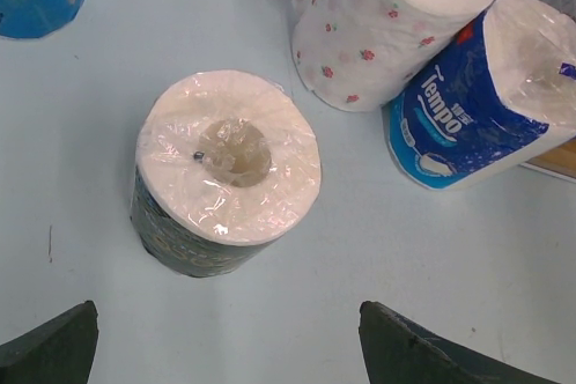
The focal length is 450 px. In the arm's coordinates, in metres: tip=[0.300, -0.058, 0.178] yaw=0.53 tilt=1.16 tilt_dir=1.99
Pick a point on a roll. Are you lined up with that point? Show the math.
Roll: pixel (229, 160)
Spot straight below the gripper: (168, 345)
Gap right in the image: about 0.017 m
Gap up in the image: about 0.089 m
Image right, in the arm's axes = (cos(yaw), sin(yaw)) = (cos(0.53), sin(0.53)) = (0.863, 0.506)
Image up, in the arm's axes = (-sin(yaw), cos(yaw)) = (-0.506, 0.863)
Move = gap right * image right + gap up * image up = 0.017 * (0.863, 0.506) + 0.089 * (-0.506, 0.863) = (-0.030, 0.085) m
Target = tip + move = (0.300, -0.058) + (-0.030, 0.085) = (0.270, 0.027) m
Distance to move = sqrt((-0.030)^2 + 0.085^2) = 0.090 m
Lined up (within 0.02 m)? 0.090 >= 0.02, so no
